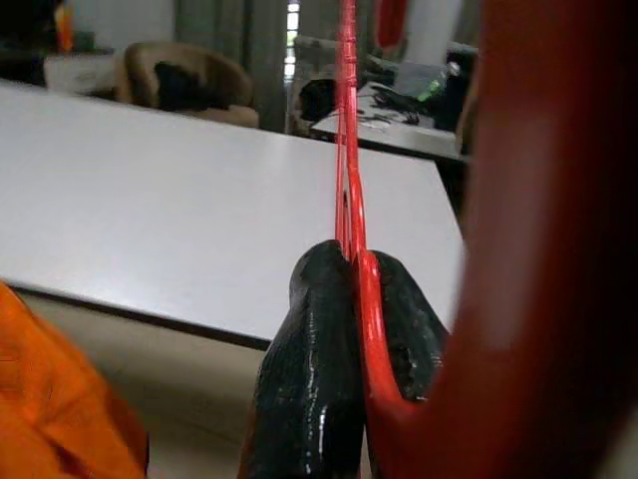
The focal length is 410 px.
What's the spatial distance between the surface at (364, 384) and the surface at (313, 325)?

0.5 inches

the depth at the surface at (381, 366)?
Options: 1.0 inches | 2.4 inches | 1.5 inches | 0.6 inches

2.4 inches

how far is the surface at (464, 322) from the surface at (117, 128) in real life
Options: 55.9 inches | 22.9 inches | 87.4 inches | 35.8 inches

35.8 inches

What's the depth of the surface at (117, 128) in this frame?
Options: 32.5 inches | 60.7 inches | 113.4 inches

32.5 inches

Depth to the surface at (313, 325), please.
Options: 1.2 inches | 4.8 inches | 2.4 inches

2.4 inches

What depth would a depth sensor at the camera report for the surface at (464, 322)?
Options: 2.4 inches | 5.0 inches | 0.5 inches | 1.1 inches

2.4 inches

How far is the surface at (381, 366) located from the surface at (318, 248)?
Options: 1.2 inches | 2.9 inches | 1.8 inches

1.2 inches

Depth of the surface at (318, 248) from the viewer?
Options: 3.3 inches | 2.0 inches

3.3 inches

